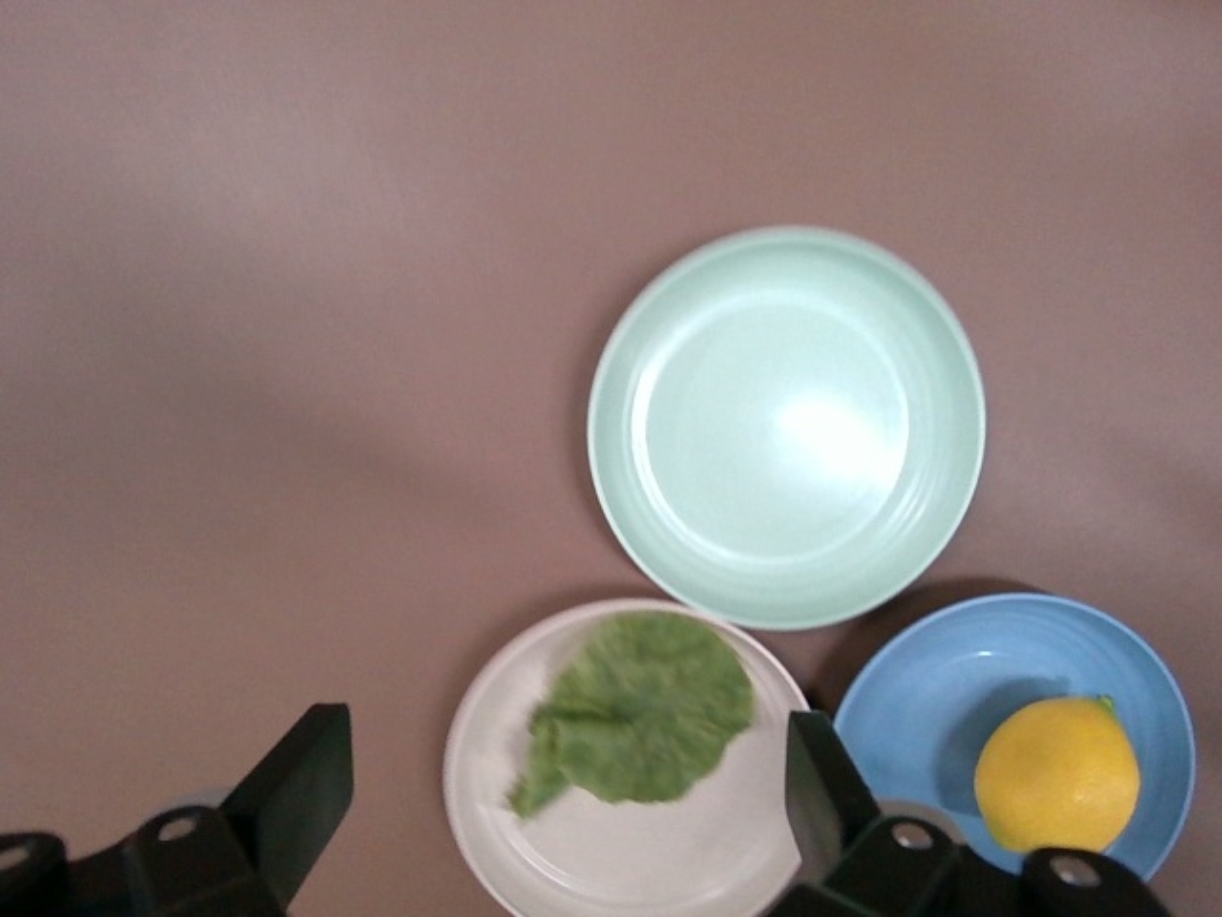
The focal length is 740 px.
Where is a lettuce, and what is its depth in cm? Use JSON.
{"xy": [638, 721], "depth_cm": 39.2}
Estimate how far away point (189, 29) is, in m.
0.366
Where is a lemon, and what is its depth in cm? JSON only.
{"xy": [1058, 778], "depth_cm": 34.5}
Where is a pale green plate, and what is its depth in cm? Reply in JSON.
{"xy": [787, 430], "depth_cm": 38.4}
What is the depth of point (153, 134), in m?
0.371
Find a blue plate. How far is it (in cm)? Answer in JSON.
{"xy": [923, 707], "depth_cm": 39.9}
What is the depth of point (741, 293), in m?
0.373
